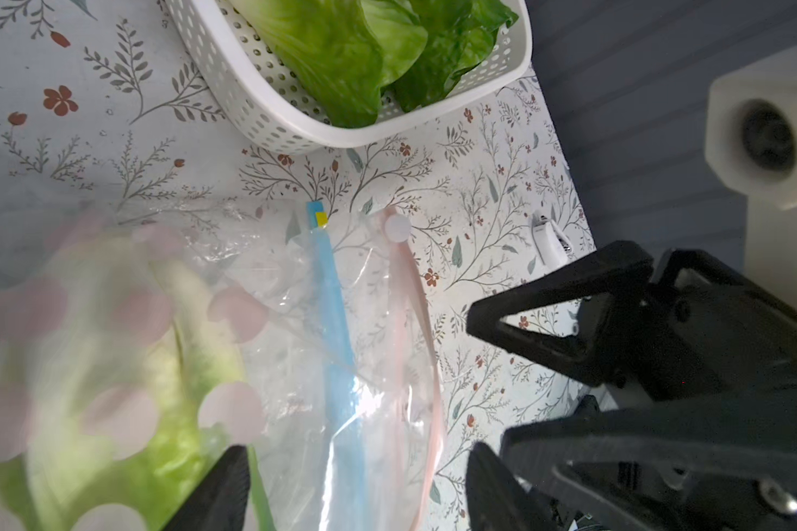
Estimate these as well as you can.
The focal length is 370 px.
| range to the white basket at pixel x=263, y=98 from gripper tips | 168 mm |
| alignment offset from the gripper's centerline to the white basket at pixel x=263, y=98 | 48 mm to the left, then 70 mm up |
